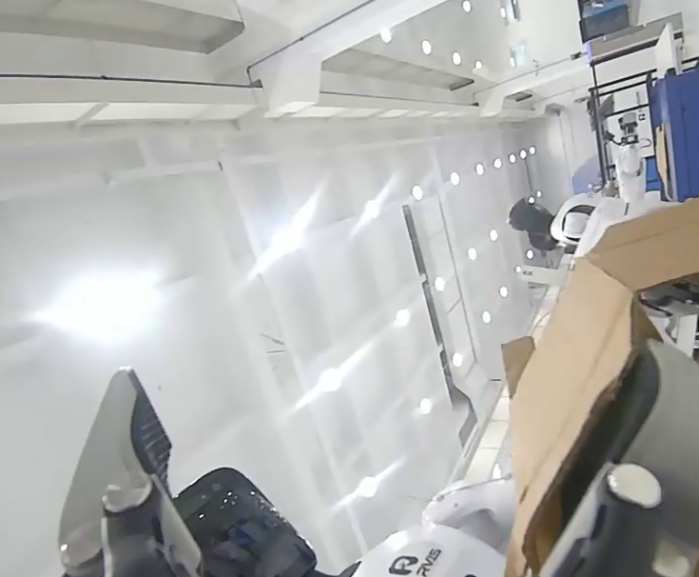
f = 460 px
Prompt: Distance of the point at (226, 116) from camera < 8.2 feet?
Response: no

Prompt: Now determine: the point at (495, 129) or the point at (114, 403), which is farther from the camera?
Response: the point at (495, 129)

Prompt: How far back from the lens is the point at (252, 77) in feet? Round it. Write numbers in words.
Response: fourteen feet

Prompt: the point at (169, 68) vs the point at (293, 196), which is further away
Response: the point at (293, 196)

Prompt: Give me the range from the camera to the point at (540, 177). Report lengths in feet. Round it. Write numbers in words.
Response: twenty-four feet

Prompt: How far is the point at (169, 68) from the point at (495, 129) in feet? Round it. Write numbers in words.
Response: seventeen feet

